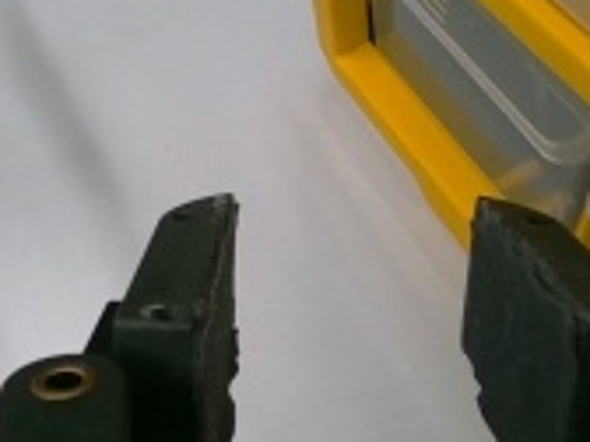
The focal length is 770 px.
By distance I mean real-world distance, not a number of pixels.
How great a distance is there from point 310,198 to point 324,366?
6.8 centimetres

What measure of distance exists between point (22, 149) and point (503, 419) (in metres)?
0.286

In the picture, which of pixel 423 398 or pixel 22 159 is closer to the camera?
pixel 423 398

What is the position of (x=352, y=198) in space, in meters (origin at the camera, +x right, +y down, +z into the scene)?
(0.022, -0.009, 0.297)

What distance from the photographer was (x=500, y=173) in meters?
0.252

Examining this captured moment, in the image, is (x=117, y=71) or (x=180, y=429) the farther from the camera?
(x=117, y=71)

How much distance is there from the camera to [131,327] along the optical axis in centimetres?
7.3

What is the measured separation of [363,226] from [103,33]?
0.164 m

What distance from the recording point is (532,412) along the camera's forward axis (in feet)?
0.272

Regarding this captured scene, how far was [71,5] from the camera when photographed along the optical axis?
37.1 cm

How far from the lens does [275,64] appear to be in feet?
1.100

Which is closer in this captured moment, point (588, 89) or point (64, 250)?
point (588, 89)

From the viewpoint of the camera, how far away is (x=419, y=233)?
28.5 cm

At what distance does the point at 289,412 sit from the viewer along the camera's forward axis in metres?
0.260

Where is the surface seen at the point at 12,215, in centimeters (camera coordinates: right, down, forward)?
(-11.8, -0.2, 31.5)

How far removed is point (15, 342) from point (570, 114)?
213 millimetres

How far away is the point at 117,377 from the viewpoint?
0.227 feet
